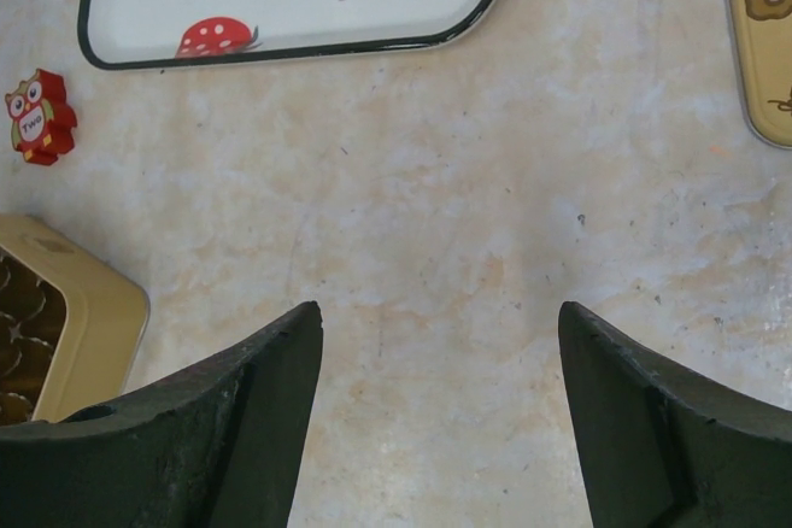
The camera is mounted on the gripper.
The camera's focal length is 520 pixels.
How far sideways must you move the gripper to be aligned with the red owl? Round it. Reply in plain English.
From here, 13 in to the left.
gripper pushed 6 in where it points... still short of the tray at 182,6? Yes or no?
yes
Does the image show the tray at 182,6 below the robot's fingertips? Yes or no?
No.
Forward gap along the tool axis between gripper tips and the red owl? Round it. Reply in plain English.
Roughly 11 in.
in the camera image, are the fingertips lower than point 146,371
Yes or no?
No.
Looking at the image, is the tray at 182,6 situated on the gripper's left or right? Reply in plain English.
left
